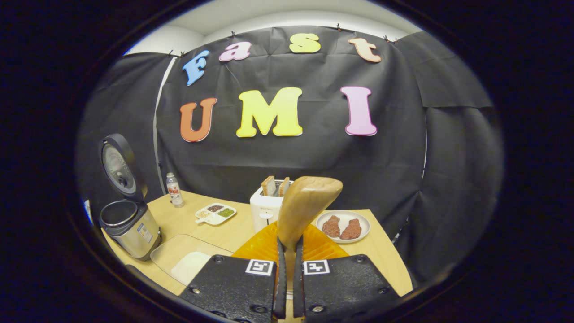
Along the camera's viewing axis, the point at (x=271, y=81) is 0.668 meters out.
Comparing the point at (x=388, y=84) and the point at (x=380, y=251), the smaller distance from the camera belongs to the point at (x=380, y=251).
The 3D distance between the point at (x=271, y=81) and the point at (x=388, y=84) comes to 0.673 meters.
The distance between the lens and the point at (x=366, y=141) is 0.618 meters.
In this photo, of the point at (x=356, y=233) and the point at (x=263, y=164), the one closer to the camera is the point at (x=356, y=233).
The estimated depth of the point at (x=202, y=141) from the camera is 0.741 meters.
